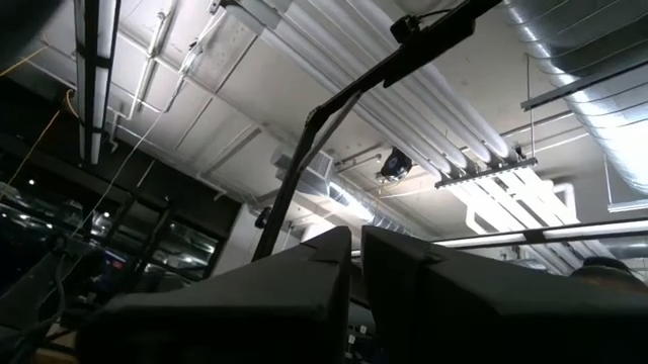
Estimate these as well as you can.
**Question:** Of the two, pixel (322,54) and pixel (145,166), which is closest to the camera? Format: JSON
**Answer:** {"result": "pixel (322,54)"}

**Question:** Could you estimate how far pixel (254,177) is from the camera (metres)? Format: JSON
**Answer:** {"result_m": 4.52}

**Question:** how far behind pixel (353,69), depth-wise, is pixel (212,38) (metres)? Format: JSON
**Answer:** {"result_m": 0.61}

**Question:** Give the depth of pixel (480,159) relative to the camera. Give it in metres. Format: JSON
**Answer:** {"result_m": 2.28}

